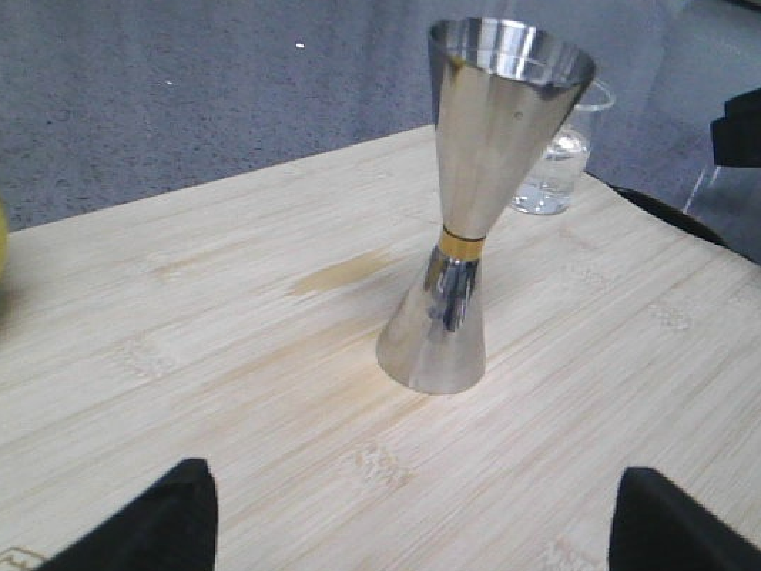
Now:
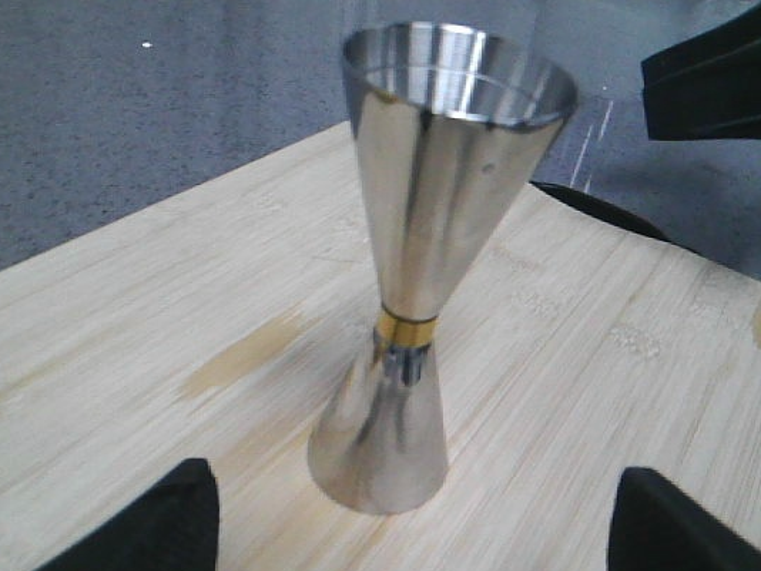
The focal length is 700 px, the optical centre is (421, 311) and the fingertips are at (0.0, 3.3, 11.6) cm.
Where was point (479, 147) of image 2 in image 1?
[514, 99]
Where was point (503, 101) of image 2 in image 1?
[543, 76]
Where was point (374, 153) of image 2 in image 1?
[445, 106]
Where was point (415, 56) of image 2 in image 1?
[483, 43]
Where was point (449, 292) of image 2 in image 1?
[494, 218]
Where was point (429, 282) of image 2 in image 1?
[478, 206]
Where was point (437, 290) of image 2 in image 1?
[483, 214]
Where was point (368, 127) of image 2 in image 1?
[444, 89]
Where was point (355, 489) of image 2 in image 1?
[407, 370]
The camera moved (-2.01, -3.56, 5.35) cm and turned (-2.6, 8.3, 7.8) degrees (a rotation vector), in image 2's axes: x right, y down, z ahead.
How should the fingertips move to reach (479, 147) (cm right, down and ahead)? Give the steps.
In image 1: (514, 99)
Lens distortion: small
Without the rotation = (514, 99) rotated by (2.6, -8.3, -7.8) degrees = (381, 61)
Parallax in x = 381 − 479 = -98 px
Pixels from centre = 381 − 421 = -40 px
Depth = (focal length × move right − pixels from centre × move ahead) ÷ parallax = (700 × (-2.01) − (-40) × 5.35) ÷ (-98) = (-1407 − (-214)) ÷ (-98) = -1193 ÷ (-98) = 12.2 cm
Right of the camera = (x − centre x) × depth ÷ focal length = (479 − 421) × 12.2 ÷ 700 = 1.0 cm
Down from the camera = (y − centre y) × depth ÷ focal length = (147 − 311) × 12.2 ÷ 700 = -2.9 cm
From the fingertips = (right, down, depth) − fingertips = (1.0, -2.9, 12.2) − (0.0, 3.3, 11.6) = (1.0, -6.2, 0.6) cm
If I closed now, would that point be between the fingertips? no
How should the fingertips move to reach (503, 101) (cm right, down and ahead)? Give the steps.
In image 1: (543, 76)
Lens distortion: small
Without the rotation = (543, 76) rotated by (2.6, -8.3, -7.8) degrees = (407, 35)
Parallax in x = 407 − 503 = -96 px
Pixels from centre = 407 − 421 = -14 px
Depth = (focal length × move right − pixels from centre × move ahead) ÷ parallax = (700 × (-2.01) − (-14) × 5.35) ÷ (-96) = (-1407 − (-74.9)) ÷ (-96) = -1332.1 ÷ (-96) = 13.9 cm
Right of the camera = (x − centre x) × depth ÷ focal length = (503 − 421) × 13.9 ÷ 700 = 1.6 cm
Down from the camera = (y − centre y) × depth ÷ focal length = (101 − 311) × 13.9 ÷ 700 = -4.2 cm
From the fingertips = (right, down, depth) − fingertips = (1.6, -4.2, 13.9) − (0.0, 3.3, 11.6) = (1.6, -7.5, 2.3) cm
If I closed now, would that point be between the fingertips? no
